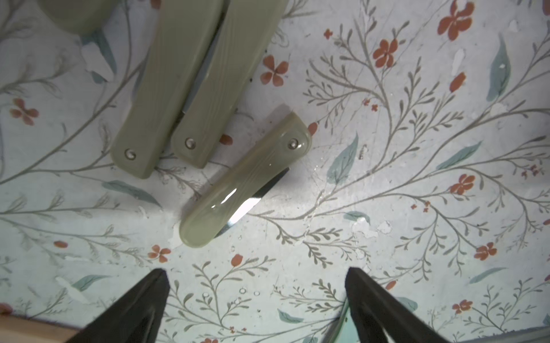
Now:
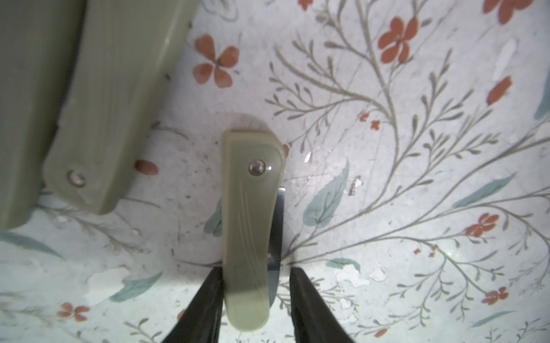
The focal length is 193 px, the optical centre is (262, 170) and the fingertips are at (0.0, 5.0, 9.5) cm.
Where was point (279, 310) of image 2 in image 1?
[307, 258]
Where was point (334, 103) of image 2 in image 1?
[347, 93]
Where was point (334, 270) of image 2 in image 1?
[350, 222]
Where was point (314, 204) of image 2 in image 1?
[334, 166]
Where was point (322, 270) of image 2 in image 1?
[341, 222]
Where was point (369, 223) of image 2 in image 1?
[374, 182]
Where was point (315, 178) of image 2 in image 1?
[334, 146]
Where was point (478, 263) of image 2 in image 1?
[465, 218]
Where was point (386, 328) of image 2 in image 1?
[395, 280]
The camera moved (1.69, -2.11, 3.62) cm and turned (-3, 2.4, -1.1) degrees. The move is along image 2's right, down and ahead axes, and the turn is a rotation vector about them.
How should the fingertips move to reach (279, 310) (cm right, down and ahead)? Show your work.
Match in image 1: (307, 258)
Lens distortion: small
Corrected for the turn = (307, 258) rotated by (3, -2.4, 1.1) degrees = (296, 246)
Shift in y = 246 − 310 = -64 px
Pixels from centre = 246 − 170 = 76 px
Depth = (focal length × move down − pixels from centre × move ahead) / shift = (193 × (-2.11) − 76 × 3.62) / (-64) = (-407.23 − 275.12) / (-64) = -682.35 / (-64) = 10.7 cm
Right of the camera ≈ 1.0 cm
Down from the camera ≈ 7.3 cm
Offset = (right, down, depth) − fingertips = (1.0, 7.3, 10.7) − (0.0, 5.0, 9.5) = (1.0, 2.3, 1.2) cm
Between the fingers? no
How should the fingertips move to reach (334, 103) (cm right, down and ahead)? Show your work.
Match in image 1: (347, 93)
Lens distortion: small, but non-square pixels can throw off triangulation
Estimated depth ≈ 6.6 cm
Right of the camera = (x − centre x) × depth / focal length = (334 − 262) × 6.6 / 193 = 2.5 cm
Down from the camera = (y − centre y) × depth / focal length = (103 − 170) × 6.6 / 193 = -2.3 cm
Offset = (right, down, depth) − fingertips = (2.5, -2.3, 6.6) − (0.0, 5.0, 9.5) = (2.5, -7.3, -2.9) cm
Between the fingers? no
